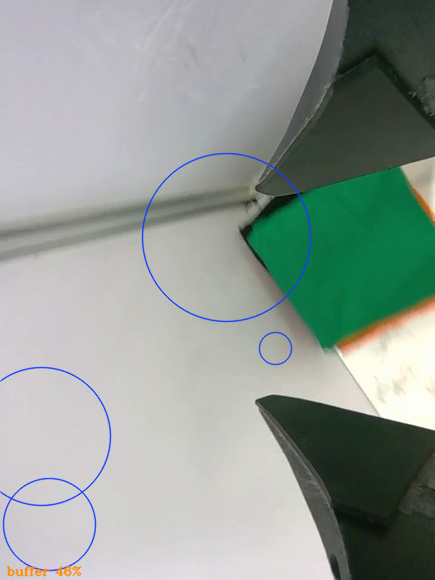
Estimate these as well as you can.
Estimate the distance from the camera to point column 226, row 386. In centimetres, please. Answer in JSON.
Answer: {"result_cm": 43.5}
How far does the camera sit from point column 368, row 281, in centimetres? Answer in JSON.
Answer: {"result_cm": 46.8}
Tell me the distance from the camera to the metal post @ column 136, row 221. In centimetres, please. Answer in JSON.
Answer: {"result_cm": 46.0}
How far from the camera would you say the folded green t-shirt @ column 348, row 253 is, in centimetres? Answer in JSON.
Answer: {"result_cm": 47.7}
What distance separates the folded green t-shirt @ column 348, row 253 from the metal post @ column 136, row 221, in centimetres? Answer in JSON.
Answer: {"result_cm": 28.6}
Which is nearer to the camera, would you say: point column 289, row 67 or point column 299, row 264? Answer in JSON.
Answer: {"result": "point column 289, row 67"}
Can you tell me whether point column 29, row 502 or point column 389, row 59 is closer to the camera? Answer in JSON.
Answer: {"result": "point column 389, row 59"}
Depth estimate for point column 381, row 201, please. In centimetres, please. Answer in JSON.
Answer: {"result_cm": 43.7}
